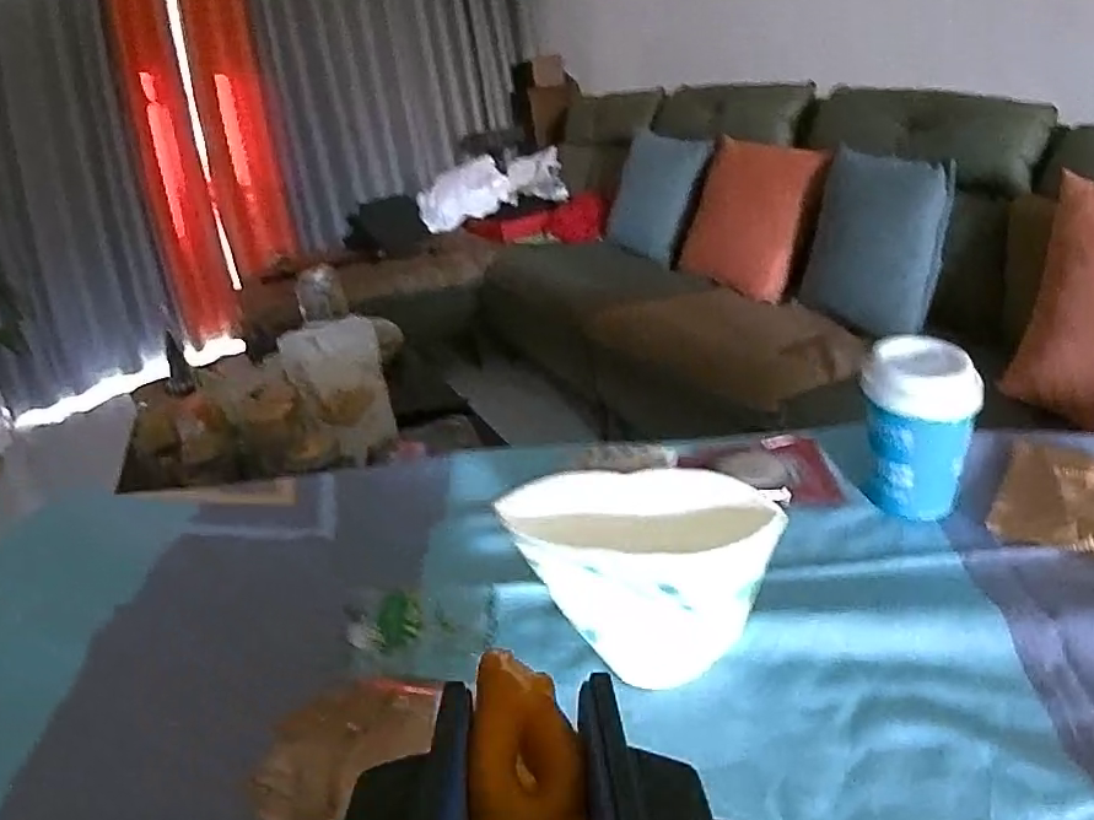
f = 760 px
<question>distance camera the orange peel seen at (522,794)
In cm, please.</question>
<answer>Estimated at 9.9 cm.</answer>
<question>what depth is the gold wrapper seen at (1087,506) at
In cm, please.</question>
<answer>The depth is 29.3 cm.</answer>
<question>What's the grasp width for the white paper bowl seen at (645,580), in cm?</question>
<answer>Close to 7.8 cm.</answer>
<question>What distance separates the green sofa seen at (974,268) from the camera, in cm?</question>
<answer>Maybe 127.7 cm.</answer>
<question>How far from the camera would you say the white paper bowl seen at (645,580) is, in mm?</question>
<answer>Somewhere near 238 mm.</answer>
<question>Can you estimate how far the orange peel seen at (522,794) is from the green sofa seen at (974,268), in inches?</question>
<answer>~62.7 in</answer>
